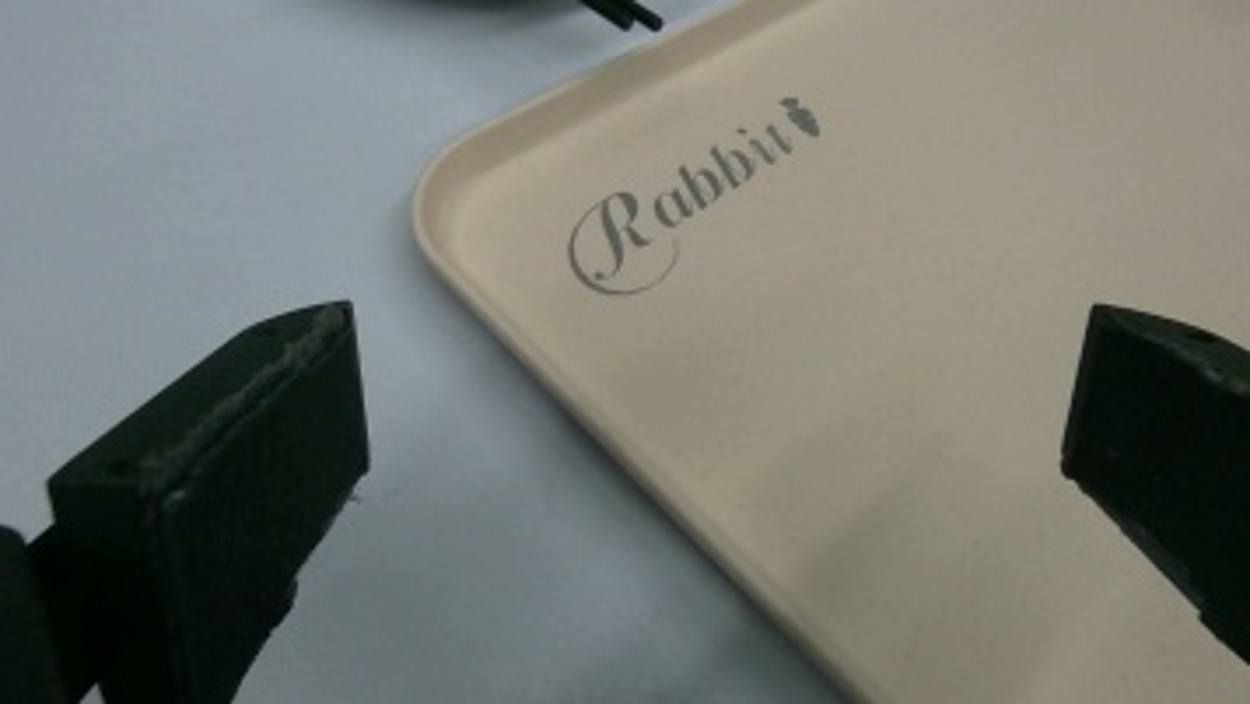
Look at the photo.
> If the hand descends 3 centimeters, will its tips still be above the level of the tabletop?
yes
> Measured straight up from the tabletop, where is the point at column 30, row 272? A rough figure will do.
~0 centimeters
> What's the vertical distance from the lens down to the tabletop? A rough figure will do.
~16 centimeters
